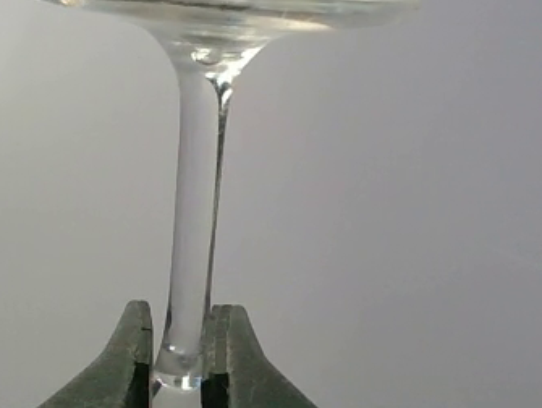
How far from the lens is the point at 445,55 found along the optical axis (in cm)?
48.3

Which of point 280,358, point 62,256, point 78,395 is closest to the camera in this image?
point 78,395

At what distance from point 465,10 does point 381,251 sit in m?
0.186

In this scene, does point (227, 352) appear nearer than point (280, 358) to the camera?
Yes

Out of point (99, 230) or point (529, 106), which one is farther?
point (99, 230)

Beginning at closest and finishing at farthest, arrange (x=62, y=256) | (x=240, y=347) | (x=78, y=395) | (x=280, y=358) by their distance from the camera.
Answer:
1. (x=78, y=395)
2. (x=240, y=347)
3. (x=280, y=358)
4. (x=62, y=256)

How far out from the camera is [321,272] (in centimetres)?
50.4

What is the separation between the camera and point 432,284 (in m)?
0.487

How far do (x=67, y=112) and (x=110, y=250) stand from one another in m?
0.128

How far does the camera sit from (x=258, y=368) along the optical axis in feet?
0.335

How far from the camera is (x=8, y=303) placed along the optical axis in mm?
567

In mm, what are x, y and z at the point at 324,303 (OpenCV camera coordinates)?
(41, 79, 504)

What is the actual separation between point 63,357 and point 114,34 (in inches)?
11.30

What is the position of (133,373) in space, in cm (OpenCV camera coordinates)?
(-2.2, 2.7, 9.8)

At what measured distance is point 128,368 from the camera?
9.9 centimetres

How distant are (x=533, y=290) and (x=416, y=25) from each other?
21.2cm

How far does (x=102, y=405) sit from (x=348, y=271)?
0.424 m

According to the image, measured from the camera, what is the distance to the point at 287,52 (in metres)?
0.509

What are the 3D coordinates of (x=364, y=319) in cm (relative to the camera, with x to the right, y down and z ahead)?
(7.2, 9.0, 49.8)

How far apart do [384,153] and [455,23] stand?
0.346 feet

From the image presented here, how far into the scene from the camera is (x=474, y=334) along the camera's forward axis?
0.481 metres

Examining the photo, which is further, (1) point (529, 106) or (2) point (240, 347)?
(1) point (529, 106)

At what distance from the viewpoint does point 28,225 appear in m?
0.562
